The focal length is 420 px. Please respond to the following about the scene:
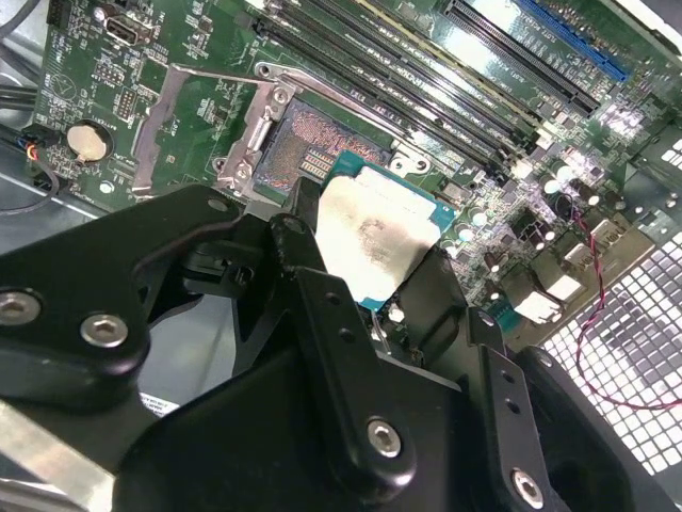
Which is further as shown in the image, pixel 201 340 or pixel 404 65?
pixel 201 340

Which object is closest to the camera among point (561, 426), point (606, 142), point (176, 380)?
point (561, 426)

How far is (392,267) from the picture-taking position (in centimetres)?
15.1

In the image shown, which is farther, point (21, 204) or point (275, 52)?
point (21, 204)

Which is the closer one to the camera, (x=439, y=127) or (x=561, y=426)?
(x=561, y=426)

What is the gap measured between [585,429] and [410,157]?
0.534 ft

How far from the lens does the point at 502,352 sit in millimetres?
108

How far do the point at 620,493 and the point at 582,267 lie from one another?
7.42 inches

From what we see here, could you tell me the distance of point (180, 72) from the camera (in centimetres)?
15.2

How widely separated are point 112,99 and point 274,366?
201 millimetres

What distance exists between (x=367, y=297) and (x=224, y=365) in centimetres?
10.1

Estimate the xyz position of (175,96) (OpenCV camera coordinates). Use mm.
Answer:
(-63, -60, 160)

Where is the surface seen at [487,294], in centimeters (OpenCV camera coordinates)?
(9.5, 2.6, 26.9)

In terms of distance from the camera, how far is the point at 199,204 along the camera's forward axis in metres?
0.101

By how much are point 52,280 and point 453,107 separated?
0.642ft

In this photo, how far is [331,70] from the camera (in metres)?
0.203

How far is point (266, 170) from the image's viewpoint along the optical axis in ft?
0.757

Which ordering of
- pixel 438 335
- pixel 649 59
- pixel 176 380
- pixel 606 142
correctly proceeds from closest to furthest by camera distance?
pixel 438 335
pixel 649 59
pixel 176 380
pixel 606 142

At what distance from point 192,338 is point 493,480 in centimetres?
18.5

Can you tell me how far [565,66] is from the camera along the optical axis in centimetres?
20.0

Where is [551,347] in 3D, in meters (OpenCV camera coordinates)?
(0.126, 0.056, 0.250)

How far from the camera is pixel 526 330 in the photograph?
0.877 ft

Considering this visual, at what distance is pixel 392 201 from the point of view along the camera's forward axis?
0.137 m
